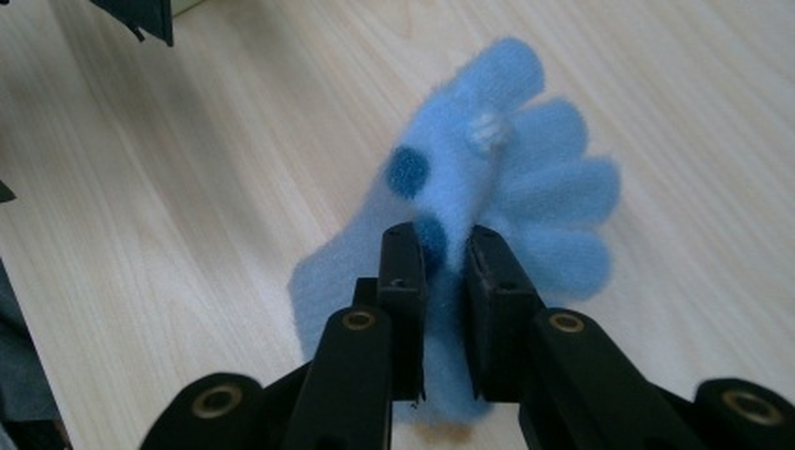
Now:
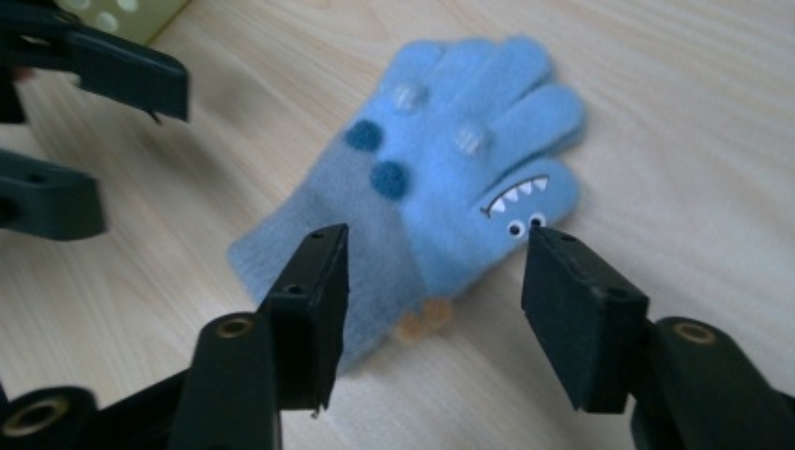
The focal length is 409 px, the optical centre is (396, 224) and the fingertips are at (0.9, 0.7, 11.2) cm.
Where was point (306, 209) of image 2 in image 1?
[343, 248]
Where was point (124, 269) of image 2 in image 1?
[149, 217]
